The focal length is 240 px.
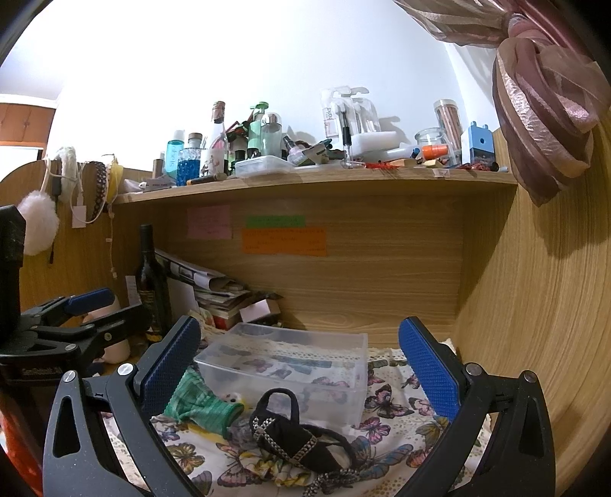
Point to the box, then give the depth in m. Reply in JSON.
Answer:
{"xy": [290, 367], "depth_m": 0.425}

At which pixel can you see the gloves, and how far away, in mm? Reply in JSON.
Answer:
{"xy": [199, 405], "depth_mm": 229}

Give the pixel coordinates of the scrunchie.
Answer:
(275, 470)

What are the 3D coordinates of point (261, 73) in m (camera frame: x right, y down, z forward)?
(-0.110, -0.507, 0.520)

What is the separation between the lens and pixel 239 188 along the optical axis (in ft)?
1.08

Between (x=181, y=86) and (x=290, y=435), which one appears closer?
(x=290, y=435)

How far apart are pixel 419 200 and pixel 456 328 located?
0.31m

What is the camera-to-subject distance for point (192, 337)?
0.316 feet

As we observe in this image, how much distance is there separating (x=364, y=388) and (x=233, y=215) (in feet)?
1.59

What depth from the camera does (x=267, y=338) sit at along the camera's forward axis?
474 mm

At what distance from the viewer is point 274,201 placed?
0.54m

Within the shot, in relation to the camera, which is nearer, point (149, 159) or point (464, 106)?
point (464, 106)

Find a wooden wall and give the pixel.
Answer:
(535, 325)

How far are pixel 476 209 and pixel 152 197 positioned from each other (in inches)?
24.74

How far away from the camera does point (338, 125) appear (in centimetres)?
43.9

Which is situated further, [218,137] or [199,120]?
[199,120]

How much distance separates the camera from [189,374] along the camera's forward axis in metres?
0.27

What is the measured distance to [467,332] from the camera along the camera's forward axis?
381mm

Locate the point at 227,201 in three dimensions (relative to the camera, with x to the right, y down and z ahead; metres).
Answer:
(-0.176, -0.126, 0.549)

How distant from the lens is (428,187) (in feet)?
1.08

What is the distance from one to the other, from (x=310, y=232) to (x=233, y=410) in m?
0.40
